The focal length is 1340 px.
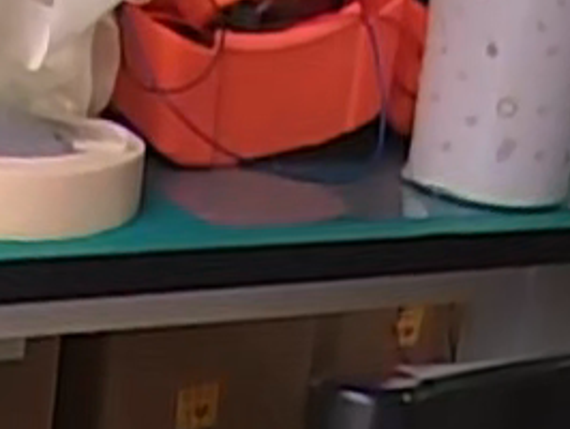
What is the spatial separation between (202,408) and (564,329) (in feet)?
2.045

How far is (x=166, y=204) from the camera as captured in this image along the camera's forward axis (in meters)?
0.533

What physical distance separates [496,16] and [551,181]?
7.7cm

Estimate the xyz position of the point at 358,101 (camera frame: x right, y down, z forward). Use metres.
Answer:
(0.033, -0.051, 0.606)

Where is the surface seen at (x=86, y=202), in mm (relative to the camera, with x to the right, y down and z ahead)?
(-72, -4, 483)

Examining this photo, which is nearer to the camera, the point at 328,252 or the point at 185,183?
the point at 328,252

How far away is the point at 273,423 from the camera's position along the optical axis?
4.229ft

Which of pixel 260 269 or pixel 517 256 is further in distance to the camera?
pixel 517 256

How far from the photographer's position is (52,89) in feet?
1.656

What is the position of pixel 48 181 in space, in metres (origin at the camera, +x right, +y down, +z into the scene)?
(-0.083, -0.012, 0.468)

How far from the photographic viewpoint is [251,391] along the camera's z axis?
1266 mm

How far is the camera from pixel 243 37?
1.820 feet

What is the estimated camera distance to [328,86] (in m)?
0.592

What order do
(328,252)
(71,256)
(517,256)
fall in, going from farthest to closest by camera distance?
1. (517,256)
2. (328,252)
3. (71,256)

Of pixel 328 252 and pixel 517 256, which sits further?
pixel 517 256

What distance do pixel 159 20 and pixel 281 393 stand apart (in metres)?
0.770

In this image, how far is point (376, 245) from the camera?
1.711ft

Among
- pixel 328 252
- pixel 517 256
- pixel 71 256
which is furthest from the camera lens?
pixel 517 256

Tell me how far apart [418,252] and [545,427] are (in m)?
0.173

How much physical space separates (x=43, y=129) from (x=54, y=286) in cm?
9.3

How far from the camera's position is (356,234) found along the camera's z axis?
519 mm

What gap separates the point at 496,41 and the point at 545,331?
184mm

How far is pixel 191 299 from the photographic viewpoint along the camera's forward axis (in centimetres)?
49.6
